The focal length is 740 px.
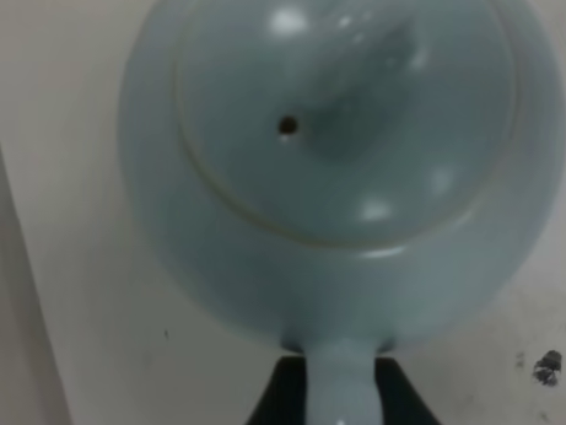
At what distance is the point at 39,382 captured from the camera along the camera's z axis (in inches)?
12.87

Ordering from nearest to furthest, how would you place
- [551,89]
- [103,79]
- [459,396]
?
[551,89], [459,396], [103,79]

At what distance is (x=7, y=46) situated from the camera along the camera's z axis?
30.5 cm

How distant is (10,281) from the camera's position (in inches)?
12.78

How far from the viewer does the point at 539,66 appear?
21.5cm

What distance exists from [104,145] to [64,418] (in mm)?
120

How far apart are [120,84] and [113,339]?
0.103 metres

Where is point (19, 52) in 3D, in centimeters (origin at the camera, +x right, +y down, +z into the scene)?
(-10.4, -6.4, 30.3)

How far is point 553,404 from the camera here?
22.9 centimetres

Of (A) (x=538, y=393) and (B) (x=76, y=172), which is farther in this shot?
(B) (x=76, y=172)

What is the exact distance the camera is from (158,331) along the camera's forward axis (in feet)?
0.961

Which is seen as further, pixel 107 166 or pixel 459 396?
pixel 107 166

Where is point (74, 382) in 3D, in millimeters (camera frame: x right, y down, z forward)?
(-86, 70, 315)

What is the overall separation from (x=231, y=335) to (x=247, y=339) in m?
0.011

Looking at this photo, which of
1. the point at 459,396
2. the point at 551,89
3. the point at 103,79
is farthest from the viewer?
the point at 103,79

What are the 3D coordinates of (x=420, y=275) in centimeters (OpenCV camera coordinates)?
(4.2, 1.9, 22.7)

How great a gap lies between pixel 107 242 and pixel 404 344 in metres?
0.127

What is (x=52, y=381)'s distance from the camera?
1.061 ft

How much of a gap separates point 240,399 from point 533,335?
11.1cm

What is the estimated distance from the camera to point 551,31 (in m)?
0.215

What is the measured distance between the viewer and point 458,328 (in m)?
0.239

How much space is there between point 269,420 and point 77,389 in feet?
0.773

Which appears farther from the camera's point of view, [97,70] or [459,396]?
[97,70]
